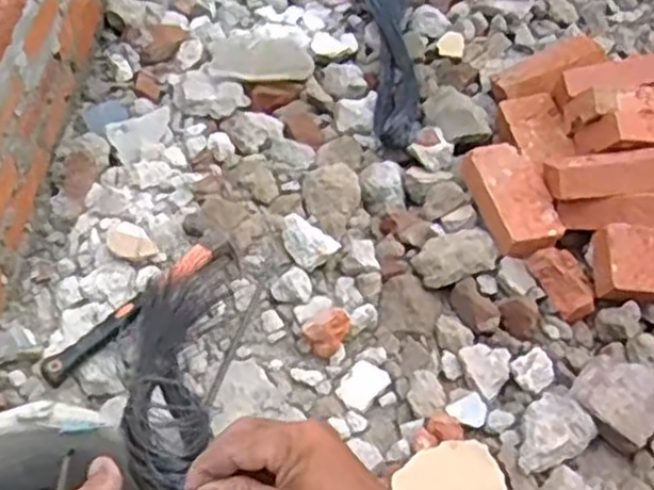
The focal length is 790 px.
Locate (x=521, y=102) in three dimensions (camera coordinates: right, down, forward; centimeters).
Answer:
(28.4, -20.8, 114.3)

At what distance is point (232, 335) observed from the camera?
2.999 feet

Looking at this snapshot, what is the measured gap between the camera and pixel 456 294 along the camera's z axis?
0.956m

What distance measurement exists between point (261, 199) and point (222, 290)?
0.163 meters

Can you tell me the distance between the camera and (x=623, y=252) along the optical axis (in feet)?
2.981

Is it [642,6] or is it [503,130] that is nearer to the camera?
[503,130]

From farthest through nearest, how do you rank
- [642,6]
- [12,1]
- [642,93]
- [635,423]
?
1. [642,6]
2. [642,93]
3. [12,1]
4. [635,423]

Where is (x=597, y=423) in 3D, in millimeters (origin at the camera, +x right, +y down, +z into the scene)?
(282, 187, 821)

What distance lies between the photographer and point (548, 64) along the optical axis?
1.152 metres

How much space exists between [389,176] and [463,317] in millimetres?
233

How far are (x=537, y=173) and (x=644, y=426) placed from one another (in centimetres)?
35.8

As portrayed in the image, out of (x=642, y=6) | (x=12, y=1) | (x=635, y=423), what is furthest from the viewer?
(x=642, y=6)

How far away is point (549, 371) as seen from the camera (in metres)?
0.867

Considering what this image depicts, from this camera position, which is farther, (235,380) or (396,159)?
(396,159)

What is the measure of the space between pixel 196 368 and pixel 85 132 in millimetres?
428

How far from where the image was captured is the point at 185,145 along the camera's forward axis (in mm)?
1137

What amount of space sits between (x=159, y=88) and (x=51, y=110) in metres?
0.204

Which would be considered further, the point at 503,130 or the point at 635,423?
the point at 503,130

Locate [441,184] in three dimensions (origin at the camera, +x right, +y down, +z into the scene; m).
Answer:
(0.153, -0.081, 1.051)

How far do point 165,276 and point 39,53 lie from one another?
0.356 meters

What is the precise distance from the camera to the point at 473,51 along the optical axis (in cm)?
130.4

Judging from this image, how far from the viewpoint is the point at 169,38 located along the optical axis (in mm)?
1292

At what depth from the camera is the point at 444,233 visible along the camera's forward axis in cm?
100.7
